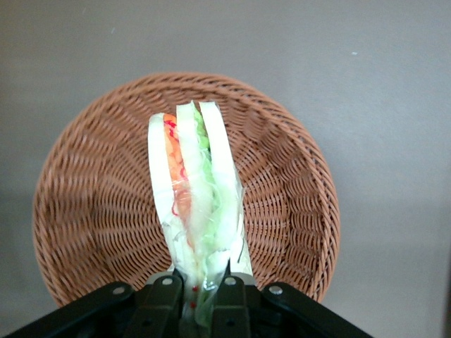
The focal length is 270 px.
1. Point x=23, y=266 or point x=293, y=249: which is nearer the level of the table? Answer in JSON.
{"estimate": "point x=23, y=266"}
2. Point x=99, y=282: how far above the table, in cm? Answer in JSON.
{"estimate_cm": 2.4}
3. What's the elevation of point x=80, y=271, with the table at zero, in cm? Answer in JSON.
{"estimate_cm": 3.5}
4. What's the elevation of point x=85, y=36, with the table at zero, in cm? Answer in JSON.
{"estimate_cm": 0.0}
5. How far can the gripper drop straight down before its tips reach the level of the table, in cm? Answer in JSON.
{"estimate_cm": 14.8}
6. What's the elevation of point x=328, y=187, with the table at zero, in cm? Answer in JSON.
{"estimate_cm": 6.0}
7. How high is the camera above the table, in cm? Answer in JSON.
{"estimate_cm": 30.7}
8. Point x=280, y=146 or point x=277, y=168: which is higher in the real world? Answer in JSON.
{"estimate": "point x=280, y=146"}
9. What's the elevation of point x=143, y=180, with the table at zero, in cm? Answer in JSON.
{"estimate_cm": 1.6}
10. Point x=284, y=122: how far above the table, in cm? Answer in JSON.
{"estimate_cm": 5.7}
